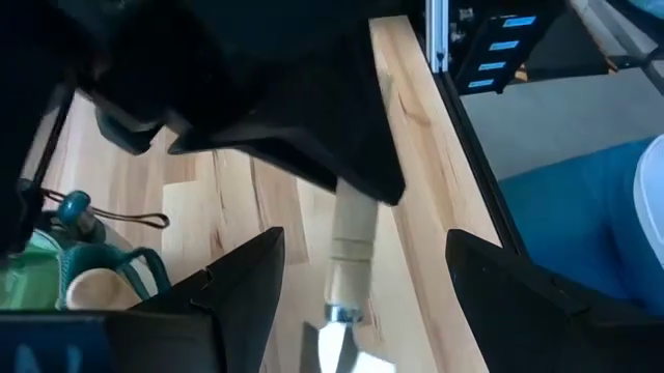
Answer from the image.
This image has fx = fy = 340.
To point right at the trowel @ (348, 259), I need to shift 0.5 centimetres to the left and 1.3 centimetres down.
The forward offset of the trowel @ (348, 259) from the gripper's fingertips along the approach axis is 1.4 centimetres.
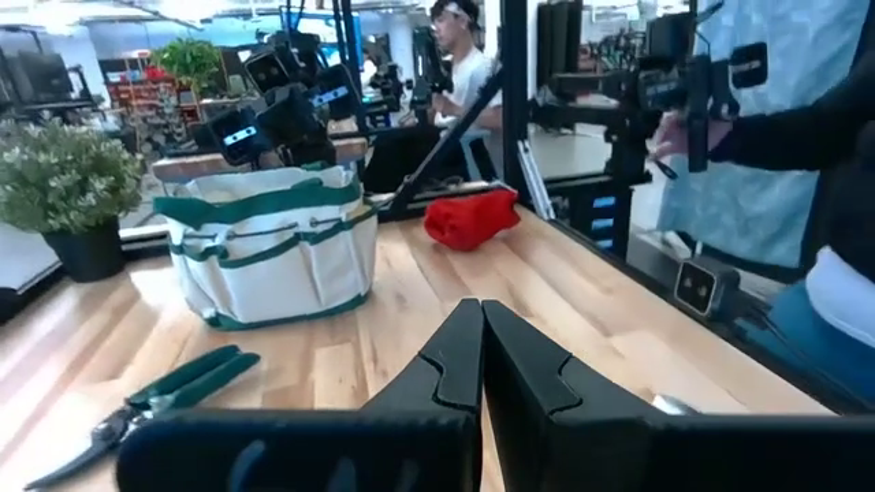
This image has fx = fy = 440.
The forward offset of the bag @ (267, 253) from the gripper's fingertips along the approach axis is 30.2 centimetres.
